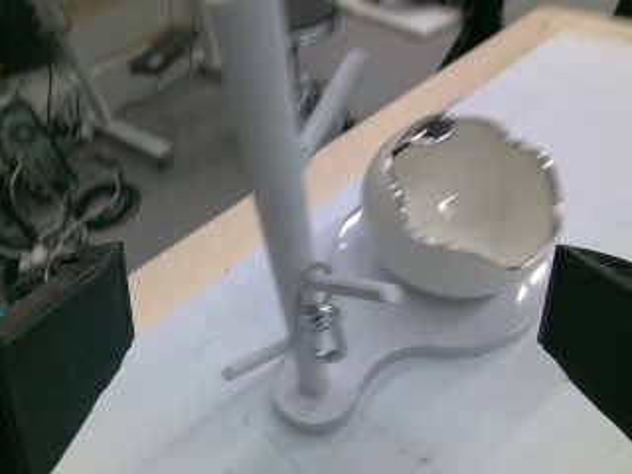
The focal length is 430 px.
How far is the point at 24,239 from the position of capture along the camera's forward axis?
1.299 m

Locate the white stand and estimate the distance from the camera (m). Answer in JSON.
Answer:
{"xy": [289, 198], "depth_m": 0.154}

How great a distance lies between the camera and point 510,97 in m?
0.518

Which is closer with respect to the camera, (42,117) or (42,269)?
(42,269)

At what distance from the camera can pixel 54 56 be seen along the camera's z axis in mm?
1958

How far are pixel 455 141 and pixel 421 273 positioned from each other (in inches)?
4.12

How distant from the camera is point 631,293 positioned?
0.074m

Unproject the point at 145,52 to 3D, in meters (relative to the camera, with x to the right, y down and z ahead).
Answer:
(-0.857, -0.925, 2.094)

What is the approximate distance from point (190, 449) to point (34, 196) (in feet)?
4.875

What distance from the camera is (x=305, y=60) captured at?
6.780 feet

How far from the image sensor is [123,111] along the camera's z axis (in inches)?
76.56

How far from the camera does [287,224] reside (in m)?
0.164

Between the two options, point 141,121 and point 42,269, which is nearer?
point 42,269

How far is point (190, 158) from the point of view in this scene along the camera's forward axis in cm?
169.1

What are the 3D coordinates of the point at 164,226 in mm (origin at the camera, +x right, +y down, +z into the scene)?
(-521, -37, 1450)

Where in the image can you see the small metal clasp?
(322, 330)

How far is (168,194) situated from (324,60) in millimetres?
1032

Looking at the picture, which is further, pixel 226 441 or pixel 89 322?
pixel 226 441

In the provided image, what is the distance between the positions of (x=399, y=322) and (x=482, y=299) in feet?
0.212
